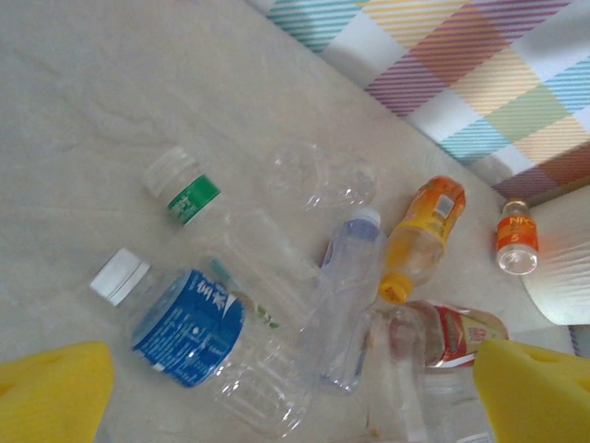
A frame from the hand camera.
Coming at the orange bottle at column 419, row 235 from the same side as the blue-label bottle at column 188, row 326: is that the right or left in the camera image?
A. right B. left
B
If the gripper moved sideways into the red-label bottle at column 455, row 327, which side of the gripper, right or left, would trail behind the contact, as the camera sees it?
A. left B. right
A
After mirroring the image left-to-right, would the blue-label bottle at column 188, row 326 sit to the right or left of the red-label bottle at column 455, row 327?
A. right B. left
A
Suppose a depth sensor's output is colored so far things are bright and near things are dark. Which of the orange bottle at column 419, row 235 or the blue-label bottle at column 188, row 326 shows up darker?
A. the blue-label bottle B. the orange bottle
A
Cutting a taut straight cable from the camera to each object, which object, the red-label bottle at column 455, row 327 or the blue-label bottle at column 188, row 326, gets the shorter cable?
A. the blue-label bottle B. the red-label bottle
A
